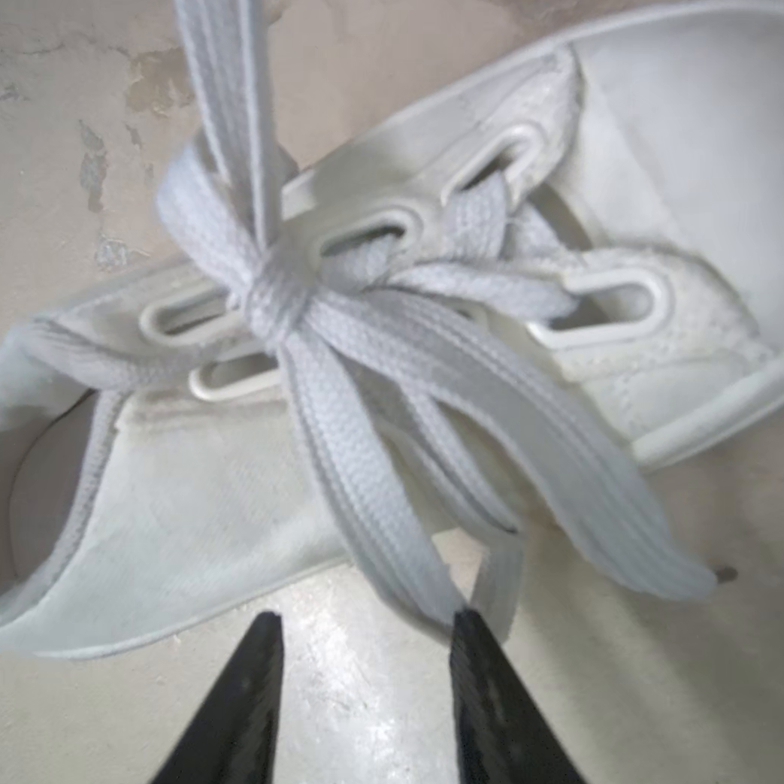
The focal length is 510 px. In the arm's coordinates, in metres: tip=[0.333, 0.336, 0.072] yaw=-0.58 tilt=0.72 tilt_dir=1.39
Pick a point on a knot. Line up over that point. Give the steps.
Knot: at (278, 295)
Spot straight below the gripper: (425, 583)
Offset right in the picture ≈ -0.006 m
Offset up in the picture ≈ 0.057 m
Picture right, in the arm's axes = (cos(yaw), sin(yaw)) = (cos(-0.58), sin(-0.58)) = (0.836, -0.548)
Picture up, in the arm's axes = (-sin(yaw), cos(yaw)) = (0.548, 0.836)
Move = offset right × picture right + offset up × picture up = -0.006 × (0.836, -0.548) + 0.057 × (0.548, 0.836) = (0.026, 0.051) m
New position = tip + move = (0.333, 0.336) + (0.026, 0.051) = (0.359, 0.387) m
Distance to move = √(0.026² + 0.051²) = 0.057 m
Lined up already (within 0.02 m)? 0.057 ≥ 0.02, so no
